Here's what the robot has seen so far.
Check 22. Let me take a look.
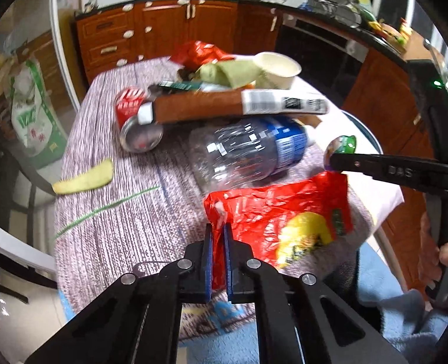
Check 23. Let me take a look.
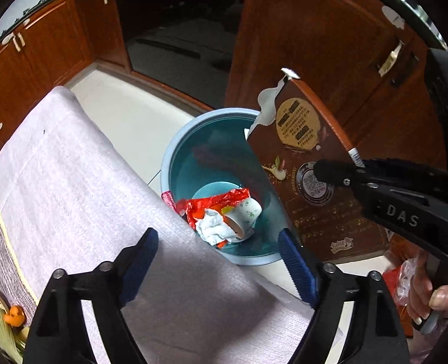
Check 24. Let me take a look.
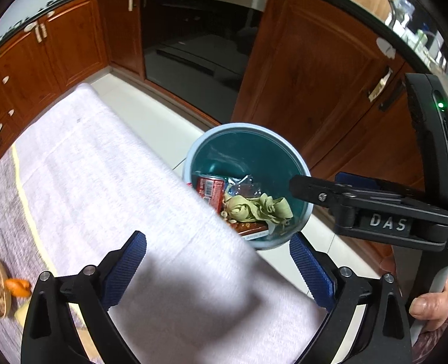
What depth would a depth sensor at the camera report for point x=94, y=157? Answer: Roughly 19.9 cm from the viewpoint.
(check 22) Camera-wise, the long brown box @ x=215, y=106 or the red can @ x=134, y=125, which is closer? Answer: The long brown box, by the look of it.
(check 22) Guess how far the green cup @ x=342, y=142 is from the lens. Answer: Maybe 17.1 cm.
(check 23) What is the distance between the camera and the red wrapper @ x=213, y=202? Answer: That's 44.9 cm.
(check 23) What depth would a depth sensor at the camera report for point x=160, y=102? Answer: 82.9 cm.
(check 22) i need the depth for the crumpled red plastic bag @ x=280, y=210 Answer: About 15.9 cm.
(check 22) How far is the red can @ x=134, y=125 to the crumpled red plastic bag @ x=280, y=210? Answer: approx 17.3 cm
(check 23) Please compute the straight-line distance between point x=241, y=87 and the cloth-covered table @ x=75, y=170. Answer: Estimated: 52.0 cm.
